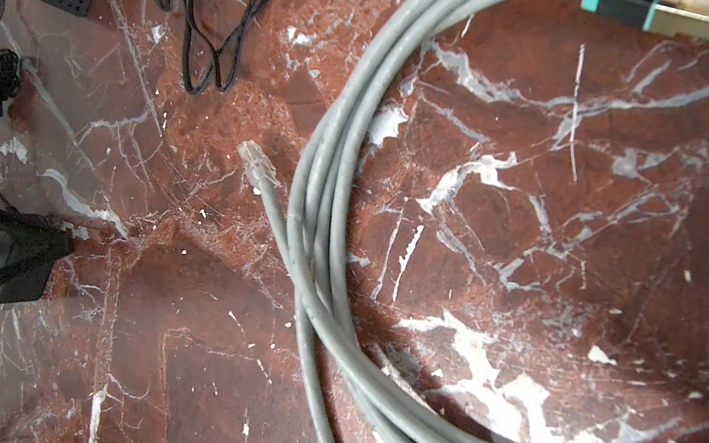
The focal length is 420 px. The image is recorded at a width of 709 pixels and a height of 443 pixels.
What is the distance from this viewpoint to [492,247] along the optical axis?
0.501 feet

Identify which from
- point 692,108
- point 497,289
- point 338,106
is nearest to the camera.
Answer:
point 692,108

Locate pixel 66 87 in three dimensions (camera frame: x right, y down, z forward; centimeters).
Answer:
(-19.7, -8.8, 34.7)

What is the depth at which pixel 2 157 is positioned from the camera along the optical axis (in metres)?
0.41

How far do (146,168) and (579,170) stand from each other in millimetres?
249

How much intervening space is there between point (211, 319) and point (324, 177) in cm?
11.0

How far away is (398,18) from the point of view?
0.505 feet

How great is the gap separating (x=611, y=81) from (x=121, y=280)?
0.29 m

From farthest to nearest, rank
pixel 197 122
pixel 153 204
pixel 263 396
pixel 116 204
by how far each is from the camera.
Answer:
pixel 116 204 → pixel 153 204 → pixel 197 122 → pixel 263 396

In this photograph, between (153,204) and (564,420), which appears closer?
(564,420)

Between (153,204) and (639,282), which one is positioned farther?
(153,204)

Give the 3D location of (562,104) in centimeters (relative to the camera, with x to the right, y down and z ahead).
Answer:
(7.3, -3.8, 14.0)

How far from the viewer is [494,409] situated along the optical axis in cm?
14.9

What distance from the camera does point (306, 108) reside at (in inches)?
8.32

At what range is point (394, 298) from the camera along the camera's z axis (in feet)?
0.58

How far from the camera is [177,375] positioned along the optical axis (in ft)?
0.86

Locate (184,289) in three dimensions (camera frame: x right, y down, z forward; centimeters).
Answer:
(-9.2, 3.6, 26.0)

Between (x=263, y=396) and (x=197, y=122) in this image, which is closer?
(x=263, y=396)

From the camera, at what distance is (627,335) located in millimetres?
123

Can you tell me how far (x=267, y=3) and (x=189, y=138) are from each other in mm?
83

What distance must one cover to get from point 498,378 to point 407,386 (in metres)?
0.04

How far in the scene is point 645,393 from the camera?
120 mm

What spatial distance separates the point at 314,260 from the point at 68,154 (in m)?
0.24
